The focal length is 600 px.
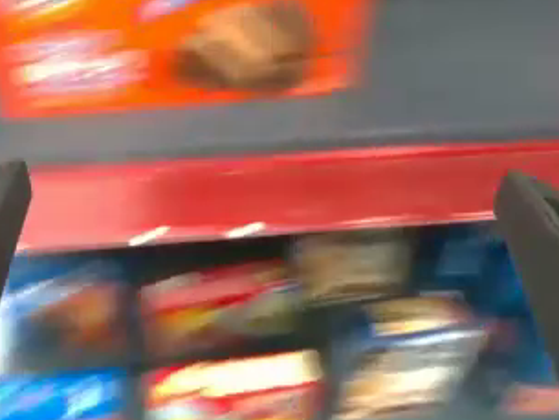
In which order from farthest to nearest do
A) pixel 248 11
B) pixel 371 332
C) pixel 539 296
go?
pixel 371 332, pixel 248 11, pixel 539 296

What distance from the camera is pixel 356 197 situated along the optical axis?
29.5 centimetres

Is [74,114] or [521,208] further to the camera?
[74,114]

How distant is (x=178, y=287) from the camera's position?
0.591 m

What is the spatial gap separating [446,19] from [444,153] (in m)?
0.126

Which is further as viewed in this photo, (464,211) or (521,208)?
(464,211)

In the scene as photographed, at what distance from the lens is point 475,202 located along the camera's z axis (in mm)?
310

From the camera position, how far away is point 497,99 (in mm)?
328

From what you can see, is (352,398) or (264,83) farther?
(352,398)

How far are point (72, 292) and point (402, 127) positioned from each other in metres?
0.393

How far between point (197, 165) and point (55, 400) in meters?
0.340

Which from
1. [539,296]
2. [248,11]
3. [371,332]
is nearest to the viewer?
[539,296]

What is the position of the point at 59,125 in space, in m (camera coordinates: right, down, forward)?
(-0.104, -0.040, 0.282)

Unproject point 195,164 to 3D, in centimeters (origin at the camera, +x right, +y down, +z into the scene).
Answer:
(-3.8, -2.1, 27.6)

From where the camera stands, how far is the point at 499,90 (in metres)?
0.334

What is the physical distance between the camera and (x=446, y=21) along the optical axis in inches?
14.99

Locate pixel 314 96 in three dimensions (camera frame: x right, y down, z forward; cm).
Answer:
(1.7, -5.7, 31.1)

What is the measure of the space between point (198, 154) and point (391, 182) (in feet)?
0.302

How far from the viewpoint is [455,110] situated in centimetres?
31.7

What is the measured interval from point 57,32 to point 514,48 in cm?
25.6

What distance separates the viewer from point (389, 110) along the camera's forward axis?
310 millimetres

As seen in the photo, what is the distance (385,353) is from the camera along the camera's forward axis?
527 mm

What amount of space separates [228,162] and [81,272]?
0.351 metres
